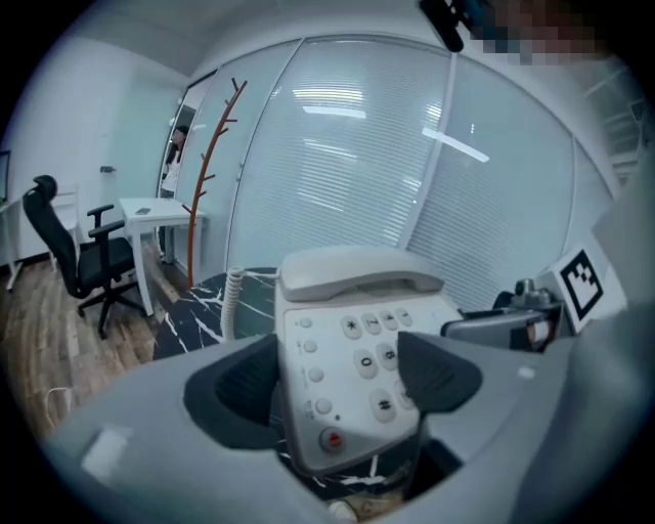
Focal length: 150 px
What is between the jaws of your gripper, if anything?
A white corded telephone.

Which one is deeper in the image, the coat stand at 204,178 or the surface at 198,171?
The surface at 198,171

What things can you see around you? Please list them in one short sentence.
I can see a white corded telephone, a black marble-patterned table, a white table, a black office chair, a coat stand, glass partitions with blinds, and a person in the doorway.

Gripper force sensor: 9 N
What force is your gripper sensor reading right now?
My gripper force sensor reads 9 N.

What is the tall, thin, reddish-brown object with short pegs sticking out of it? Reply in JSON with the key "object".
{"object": "coat stand"}

